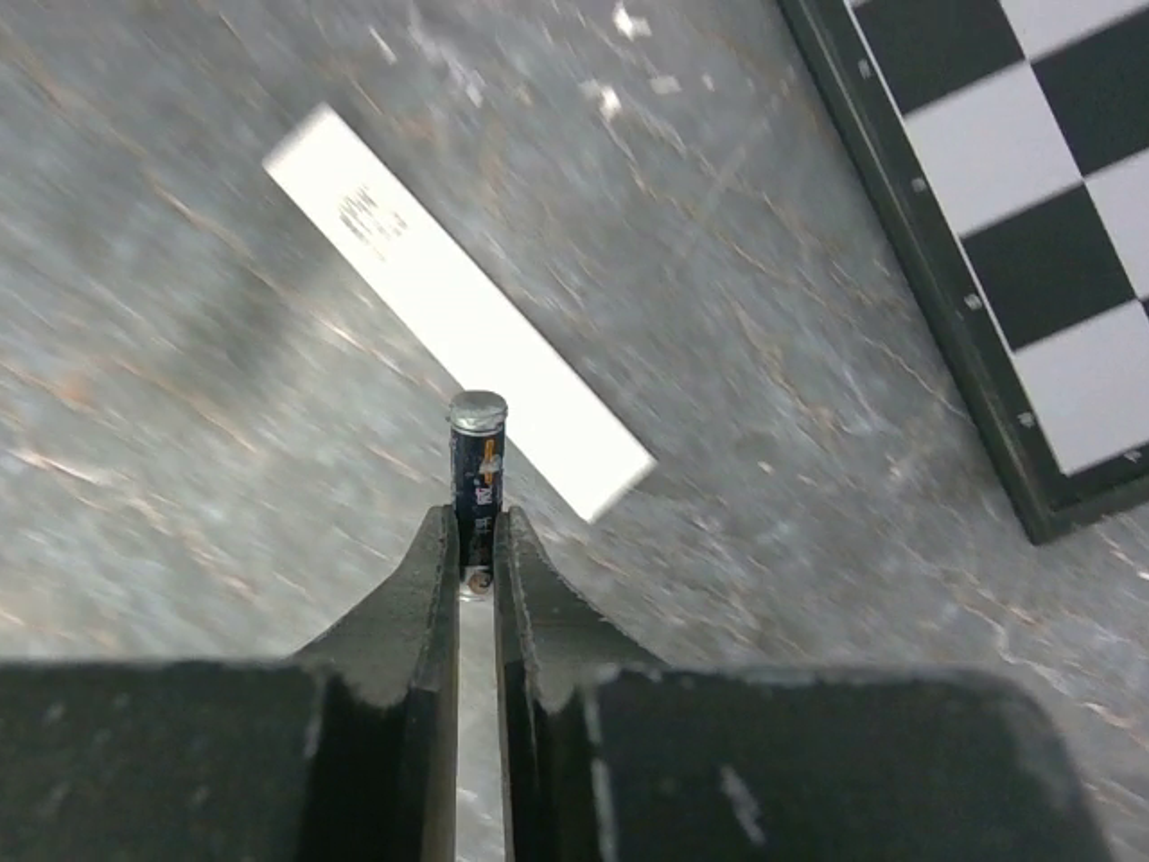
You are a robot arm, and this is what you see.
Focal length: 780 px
Determine the physical width of the white labelled strip at (458, 311).
[A] 1.6 cm
[B] 2.9 cm
B
How long is the white labelled strip at (458, 311)?
[A] 3.4 cm
[B] 7.3 cm
[C] 15.6 cm
[D] 1.6 cm
C
